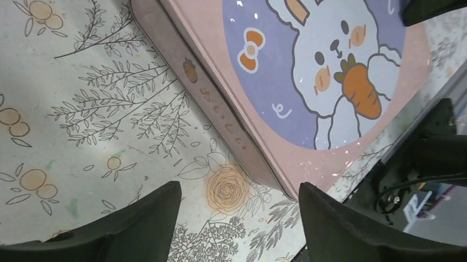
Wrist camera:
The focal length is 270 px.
> The gripper tips — how far from the pink rabbit-lidded metal tin at (290, 87)? [mm]
71
